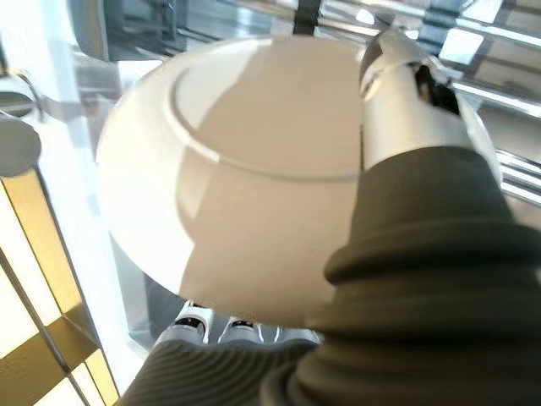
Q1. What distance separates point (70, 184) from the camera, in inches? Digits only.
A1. 12.3

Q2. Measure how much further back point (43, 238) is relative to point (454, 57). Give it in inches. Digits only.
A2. 7.7

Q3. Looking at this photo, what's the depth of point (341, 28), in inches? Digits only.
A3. 7.8

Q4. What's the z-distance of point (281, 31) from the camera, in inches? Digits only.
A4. 8.6

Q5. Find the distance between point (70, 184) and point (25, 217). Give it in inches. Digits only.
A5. 4.0

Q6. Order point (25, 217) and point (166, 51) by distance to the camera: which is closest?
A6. point (166, 51)

